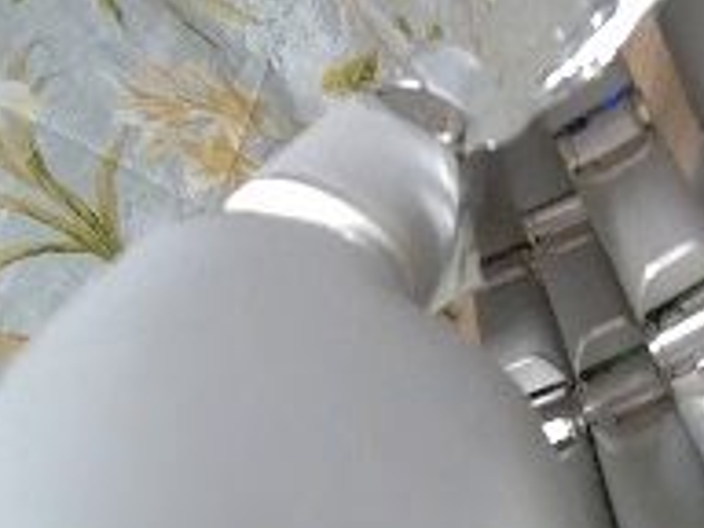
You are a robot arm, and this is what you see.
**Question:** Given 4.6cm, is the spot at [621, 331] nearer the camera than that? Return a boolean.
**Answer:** false

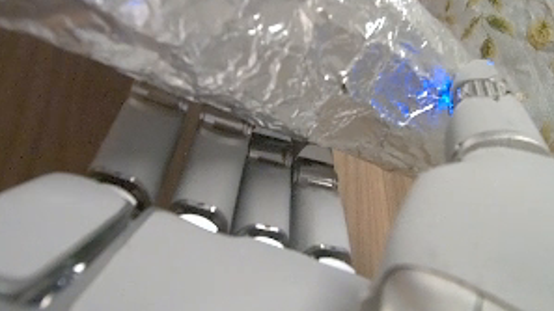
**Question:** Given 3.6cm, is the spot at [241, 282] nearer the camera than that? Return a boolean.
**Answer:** false

